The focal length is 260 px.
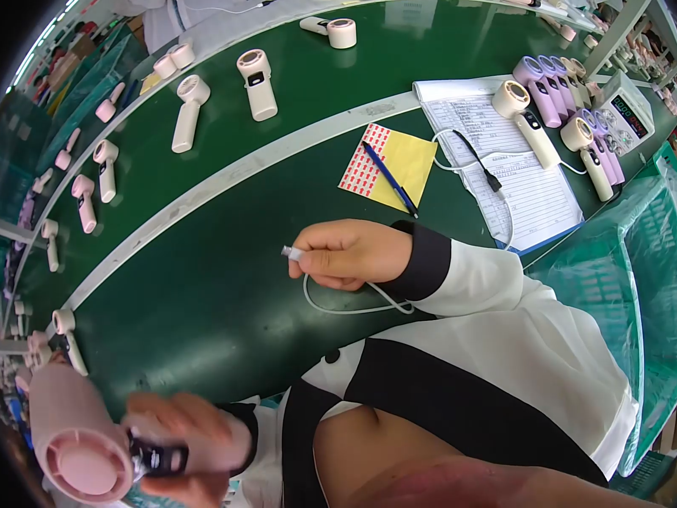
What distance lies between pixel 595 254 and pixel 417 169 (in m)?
0.369

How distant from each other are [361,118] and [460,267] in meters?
0.274

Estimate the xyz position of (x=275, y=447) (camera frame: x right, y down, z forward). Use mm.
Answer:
(-75, 212, 223)

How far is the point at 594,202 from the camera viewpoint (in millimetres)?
302

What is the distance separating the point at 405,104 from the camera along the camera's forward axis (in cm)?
36.6

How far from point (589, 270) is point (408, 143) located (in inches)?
16.28

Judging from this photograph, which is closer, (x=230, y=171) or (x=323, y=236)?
(x=323, y=236)

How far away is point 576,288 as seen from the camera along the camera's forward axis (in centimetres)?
35.0

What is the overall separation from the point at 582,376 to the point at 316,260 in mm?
217

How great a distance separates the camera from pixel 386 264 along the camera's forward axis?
213mm

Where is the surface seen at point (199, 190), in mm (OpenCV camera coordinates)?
(-224, -102, 367)

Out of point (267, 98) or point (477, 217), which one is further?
point (267, 98)

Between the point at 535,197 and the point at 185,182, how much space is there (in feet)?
2.004

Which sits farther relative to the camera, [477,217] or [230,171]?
[230,171]

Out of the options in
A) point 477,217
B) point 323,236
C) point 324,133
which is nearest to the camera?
point 323,236

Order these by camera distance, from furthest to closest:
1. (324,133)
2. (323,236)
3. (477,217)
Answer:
(324,133)
(477,217)
(323,236)

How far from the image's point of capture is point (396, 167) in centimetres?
34.4

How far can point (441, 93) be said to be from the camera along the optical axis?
1.162 ft

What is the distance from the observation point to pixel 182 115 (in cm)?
38.0

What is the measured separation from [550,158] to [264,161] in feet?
1.537

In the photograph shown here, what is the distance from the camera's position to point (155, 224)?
14.39 inches

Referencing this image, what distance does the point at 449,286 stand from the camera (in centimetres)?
23.4

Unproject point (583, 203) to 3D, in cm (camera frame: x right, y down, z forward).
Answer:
(43.2, -9.4, 30.2)
